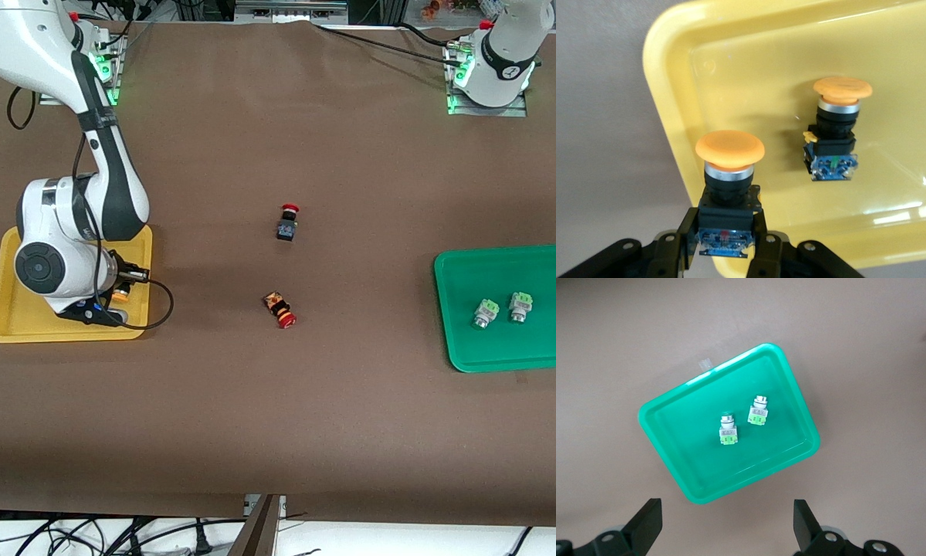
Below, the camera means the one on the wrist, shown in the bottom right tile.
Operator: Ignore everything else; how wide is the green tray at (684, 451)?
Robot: 33.1 centimetres
